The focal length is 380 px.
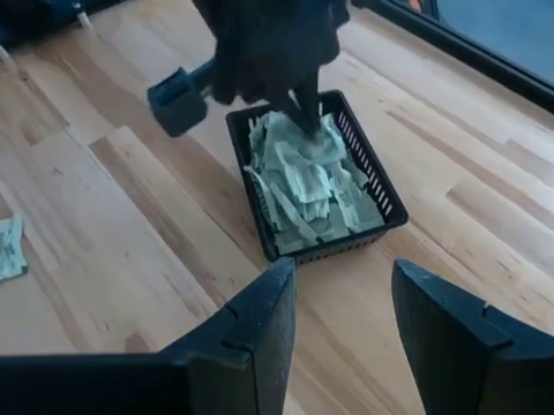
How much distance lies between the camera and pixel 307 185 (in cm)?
29.8

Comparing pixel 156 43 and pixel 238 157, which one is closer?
pixel 238 157

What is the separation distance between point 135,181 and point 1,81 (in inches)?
9.62

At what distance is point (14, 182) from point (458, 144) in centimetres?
45.0

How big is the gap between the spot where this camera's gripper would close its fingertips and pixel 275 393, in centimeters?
4.2

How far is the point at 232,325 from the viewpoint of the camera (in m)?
0.069

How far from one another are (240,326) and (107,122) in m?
0.417

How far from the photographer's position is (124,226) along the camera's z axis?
355mm

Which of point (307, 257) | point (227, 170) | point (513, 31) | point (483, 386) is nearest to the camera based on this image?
point (483, 386)

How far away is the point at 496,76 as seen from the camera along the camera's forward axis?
16.74 inches

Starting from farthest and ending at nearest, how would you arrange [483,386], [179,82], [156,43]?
1. [156,43]
2. [179,82]
3. [483,386]

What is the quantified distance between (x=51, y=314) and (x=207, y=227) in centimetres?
13.8

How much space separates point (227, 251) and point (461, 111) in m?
0.298

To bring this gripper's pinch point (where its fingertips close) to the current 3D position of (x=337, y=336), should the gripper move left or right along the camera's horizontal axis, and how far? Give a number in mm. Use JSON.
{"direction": "right", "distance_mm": 26}

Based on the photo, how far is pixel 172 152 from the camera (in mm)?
399

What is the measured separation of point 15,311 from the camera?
1.047 ft

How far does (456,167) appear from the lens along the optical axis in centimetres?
36.4

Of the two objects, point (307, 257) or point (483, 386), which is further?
point (307, 257)

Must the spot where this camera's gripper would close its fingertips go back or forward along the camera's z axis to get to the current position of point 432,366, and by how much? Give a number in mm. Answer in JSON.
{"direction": "back", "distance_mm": 31}

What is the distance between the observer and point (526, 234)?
12.57 inches

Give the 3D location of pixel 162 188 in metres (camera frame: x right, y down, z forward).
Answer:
(-0.110, -0.018, 0.375)

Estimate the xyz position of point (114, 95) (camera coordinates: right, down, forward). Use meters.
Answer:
(-0.186, -0.130, 0.452)

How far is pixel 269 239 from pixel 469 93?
307 millimetres

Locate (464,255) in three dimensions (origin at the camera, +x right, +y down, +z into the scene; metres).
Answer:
(0.164, 0.042, 0.314)

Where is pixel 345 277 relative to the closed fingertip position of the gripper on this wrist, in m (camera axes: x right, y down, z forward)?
(0.037, 0.040, 0.205)

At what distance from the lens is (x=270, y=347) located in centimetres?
7.2

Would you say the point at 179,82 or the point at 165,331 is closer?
the point at 179,82
